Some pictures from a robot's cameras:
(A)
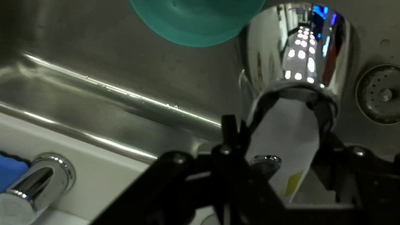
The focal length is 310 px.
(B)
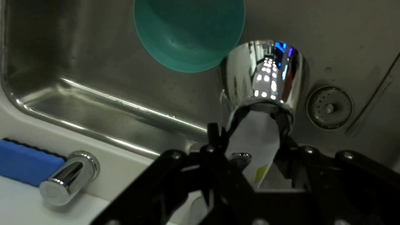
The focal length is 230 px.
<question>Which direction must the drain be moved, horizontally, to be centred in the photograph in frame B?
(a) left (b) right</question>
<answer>(a)</answer>
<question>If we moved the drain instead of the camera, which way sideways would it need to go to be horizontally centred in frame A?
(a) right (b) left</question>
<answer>(b)</answer>
